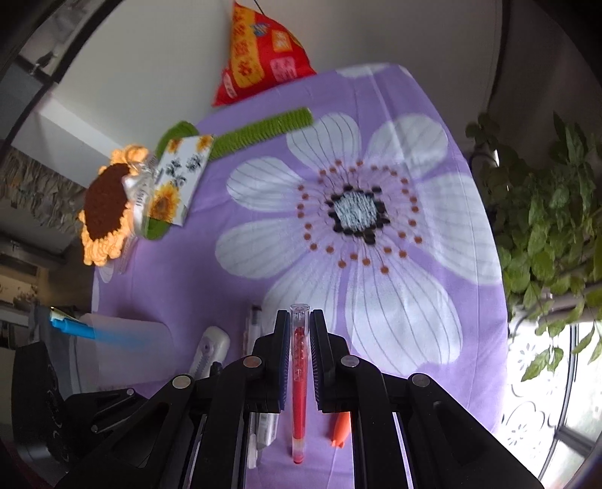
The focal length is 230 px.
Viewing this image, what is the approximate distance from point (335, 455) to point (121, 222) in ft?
1.203

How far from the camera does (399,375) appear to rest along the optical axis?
0.137m

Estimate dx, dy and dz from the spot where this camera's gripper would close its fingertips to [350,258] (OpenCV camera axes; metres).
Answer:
(0.038, -0.036, 0.042)

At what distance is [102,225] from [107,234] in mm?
15

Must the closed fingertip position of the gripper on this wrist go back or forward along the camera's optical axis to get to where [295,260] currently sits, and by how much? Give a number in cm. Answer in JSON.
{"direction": "forward", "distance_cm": 5.7}

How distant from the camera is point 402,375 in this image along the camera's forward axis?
5.37 inches

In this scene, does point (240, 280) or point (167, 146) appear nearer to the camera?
point (240, 280)

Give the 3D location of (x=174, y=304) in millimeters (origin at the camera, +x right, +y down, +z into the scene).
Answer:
(-134, 51, 221)

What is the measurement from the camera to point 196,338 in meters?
0.201

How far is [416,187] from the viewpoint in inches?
6.49

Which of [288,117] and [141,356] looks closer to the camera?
[141,356]

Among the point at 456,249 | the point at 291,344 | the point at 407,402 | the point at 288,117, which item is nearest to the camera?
the point at 407,402

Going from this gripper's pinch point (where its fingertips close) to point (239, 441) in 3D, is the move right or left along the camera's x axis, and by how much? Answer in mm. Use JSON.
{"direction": "left", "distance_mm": 17}

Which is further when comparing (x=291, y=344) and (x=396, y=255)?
(x=396, y=255)

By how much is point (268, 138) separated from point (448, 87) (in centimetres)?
54.8

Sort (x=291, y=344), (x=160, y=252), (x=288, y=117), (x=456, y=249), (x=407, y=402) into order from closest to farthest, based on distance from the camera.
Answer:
(x=407, y=402), (x=291, y=344), (x=456, y=249), (x=288, y=117), (x=160, y=252)

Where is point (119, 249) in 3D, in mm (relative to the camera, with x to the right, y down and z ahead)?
(-243, -11, 245)

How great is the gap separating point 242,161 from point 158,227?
0.124 metres

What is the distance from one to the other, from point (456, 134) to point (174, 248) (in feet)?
2.696

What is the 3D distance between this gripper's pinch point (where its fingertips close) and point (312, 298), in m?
0.045

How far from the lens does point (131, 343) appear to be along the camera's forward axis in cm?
16.0

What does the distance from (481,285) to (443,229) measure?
0.170 feet

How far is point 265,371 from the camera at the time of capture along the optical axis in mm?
76

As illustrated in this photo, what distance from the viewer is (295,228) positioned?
19.4cm

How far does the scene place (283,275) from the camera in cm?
18.7

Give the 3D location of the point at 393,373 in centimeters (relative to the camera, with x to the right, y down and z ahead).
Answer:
(6.7, 8.2, 13.9)

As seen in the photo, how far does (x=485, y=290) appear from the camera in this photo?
0.419 feet
